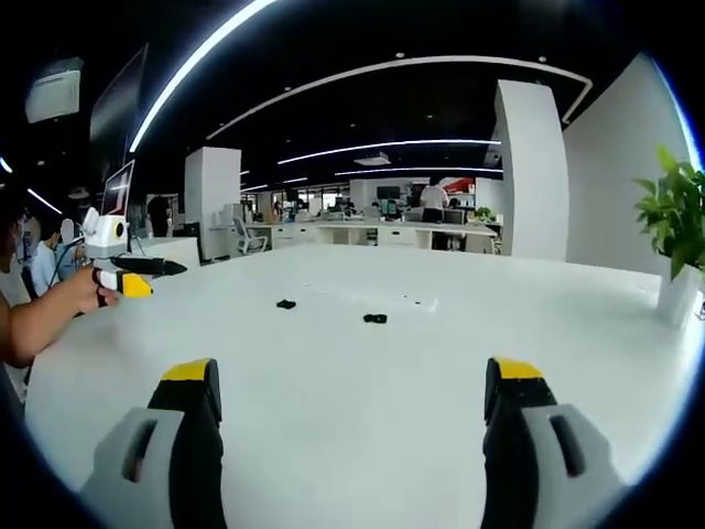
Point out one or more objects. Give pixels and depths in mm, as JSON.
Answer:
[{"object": "white pillar", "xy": [531, 171], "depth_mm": 1674}]

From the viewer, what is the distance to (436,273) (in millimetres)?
550

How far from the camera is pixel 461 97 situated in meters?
2.40

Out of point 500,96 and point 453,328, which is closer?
point 453,328

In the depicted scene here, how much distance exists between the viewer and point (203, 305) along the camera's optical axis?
1.200 feet

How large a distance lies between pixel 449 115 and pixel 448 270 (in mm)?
3686

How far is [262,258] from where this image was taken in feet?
2.62

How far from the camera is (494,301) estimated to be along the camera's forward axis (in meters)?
0.36

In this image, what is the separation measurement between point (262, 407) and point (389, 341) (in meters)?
0.17

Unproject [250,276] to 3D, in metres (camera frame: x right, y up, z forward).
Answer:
(-0.261, -0.034, 0.566)

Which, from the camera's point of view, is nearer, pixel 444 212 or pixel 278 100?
pixel 278 100

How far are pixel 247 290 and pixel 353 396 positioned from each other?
36.3 centimetres

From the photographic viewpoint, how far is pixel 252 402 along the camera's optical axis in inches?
6.39

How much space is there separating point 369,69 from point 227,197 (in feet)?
12.58

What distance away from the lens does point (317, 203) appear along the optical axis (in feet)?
16.43

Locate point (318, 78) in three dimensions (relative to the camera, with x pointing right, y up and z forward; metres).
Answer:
(-0.409, 2.343, 2.262)

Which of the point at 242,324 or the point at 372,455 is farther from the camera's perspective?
the point at 242,324

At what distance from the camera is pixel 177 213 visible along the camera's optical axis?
4.46 m
